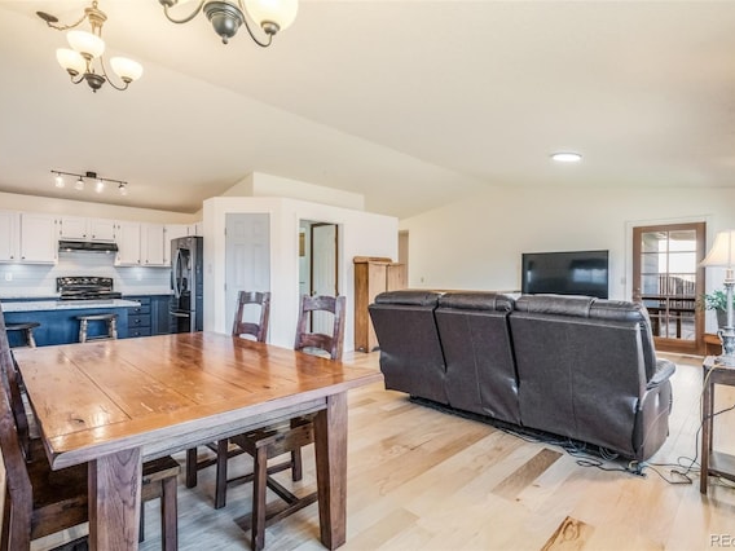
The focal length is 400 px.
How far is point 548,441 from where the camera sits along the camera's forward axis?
2.78m

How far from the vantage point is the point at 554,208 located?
704cm

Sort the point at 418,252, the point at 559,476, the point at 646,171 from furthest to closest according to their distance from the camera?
1. the point at 418,252
2. the point at 646,171
3. the point at 559,476

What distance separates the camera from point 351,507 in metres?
2.03

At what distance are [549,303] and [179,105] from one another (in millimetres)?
3810

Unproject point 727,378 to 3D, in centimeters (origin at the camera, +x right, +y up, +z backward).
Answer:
(189, -54, -204)

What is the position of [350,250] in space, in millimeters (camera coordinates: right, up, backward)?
(-263, 392, -6241)

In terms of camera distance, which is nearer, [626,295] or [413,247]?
[626,295]

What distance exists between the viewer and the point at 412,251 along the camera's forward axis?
9.25m

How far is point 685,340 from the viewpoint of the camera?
5.72 meters

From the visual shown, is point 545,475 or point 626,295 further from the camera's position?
point 626,295

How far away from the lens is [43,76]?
10.9 ft

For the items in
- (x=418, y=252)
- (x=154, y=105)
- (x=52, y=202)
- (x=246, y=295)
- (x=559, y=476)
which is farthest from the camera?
(x=418, y=252)

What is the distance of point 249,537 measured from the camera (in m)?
1.83

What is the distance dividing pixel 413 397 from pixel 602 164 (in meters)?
3.49

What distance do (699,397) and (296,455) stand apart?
3.92 metres

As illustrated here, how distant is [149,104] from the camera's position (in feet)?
12.8

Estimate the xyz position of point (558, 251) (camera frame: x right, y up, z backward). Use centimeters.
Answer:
(339, 42, -701)

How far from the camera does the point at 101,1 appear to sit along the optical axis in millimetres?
2422

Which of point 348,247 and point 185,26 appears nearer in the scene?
point 185,26

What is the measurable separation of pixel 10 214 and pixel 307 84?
4.96 metres

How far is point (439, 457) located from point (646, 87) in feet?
8.55

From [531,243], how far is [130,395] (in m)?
7.13
